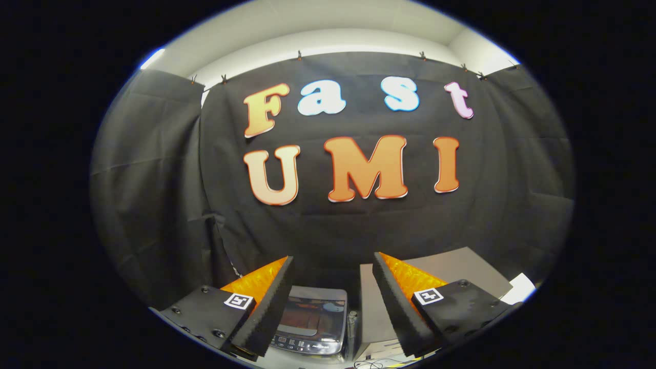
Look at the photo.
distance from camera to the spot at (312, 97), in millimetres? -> 679 millimeters
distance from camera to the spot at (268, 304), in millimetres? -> 71 millimeters
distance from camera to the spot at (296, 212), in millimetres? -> 801 millimeters
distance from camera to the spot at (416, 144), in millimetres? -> 661 millimeters
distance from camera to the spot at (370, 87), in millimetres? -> 635 millimeters
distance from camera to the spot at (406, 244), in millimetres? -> 748 millimeters
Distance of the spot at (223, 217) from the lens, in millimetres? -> 835 millimeters
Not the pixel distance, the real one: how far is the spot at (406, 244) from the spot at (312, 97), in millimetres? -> 947 millimeters
